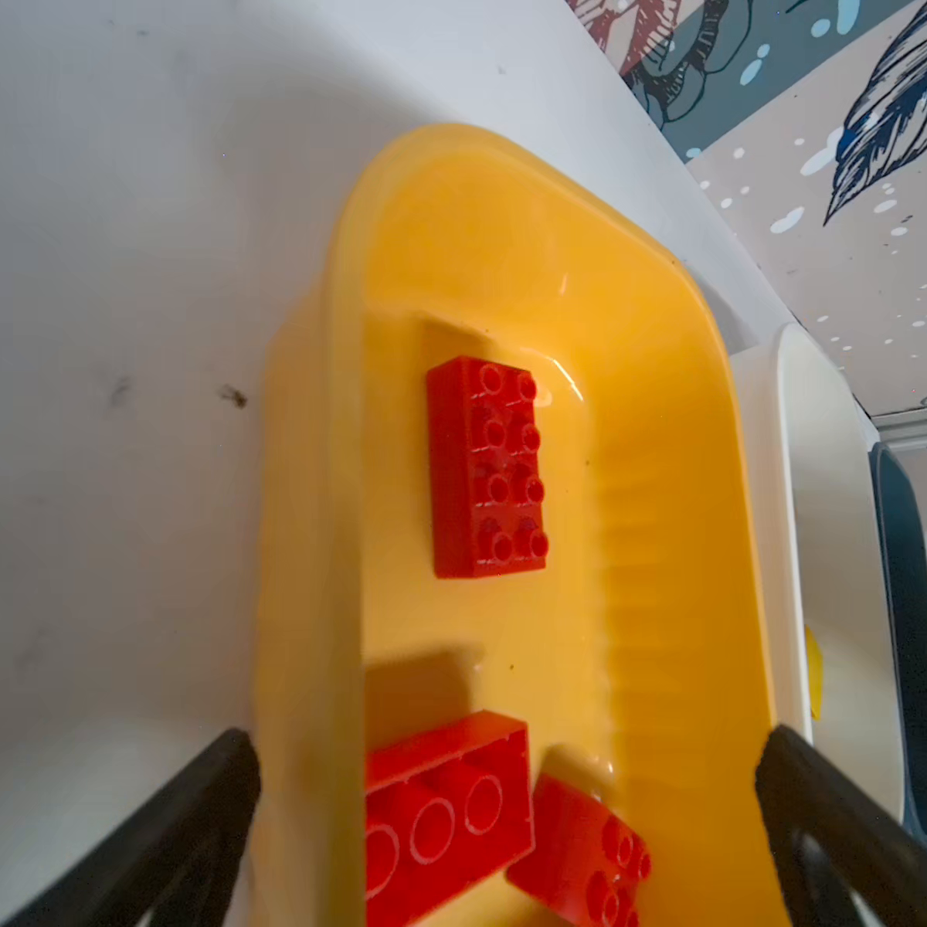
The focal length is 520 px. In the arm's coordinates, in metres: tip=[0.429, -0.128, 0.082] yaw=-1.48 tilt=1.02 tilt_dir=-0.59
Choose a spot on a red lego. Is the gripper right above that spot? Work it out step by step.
Red lego: at (479, 394)
Spot straight below the gripper: (333, 702)
Error right in the image ≈ 0.030 m
Error up in the image ≈ 0.083 m
Image right, in the arm's axes = (cos(yaw), sin(yaw)) = (cos(-1.48), sin(-1.48)) = (0.091, -0.996)
Image up, in the arm's axes = (-sin(yaw), cos(yaw)) = (0.996, 0.091)
Move = error right · image right + error up · image up = 0.030 · (0.091, -0.996) + 0.083 · (0.996, 0.091) = (0.085, -0.022) m
Target = tip + move = (0.429, -0.128) + (0.085, -0.022) = (0.514, -0.150) m
Length of the move = √(0.085² + (-0.022)²) = 0.088 m
Lined up (within 0.02 m)? 0.088 ≥ 0.02, so no
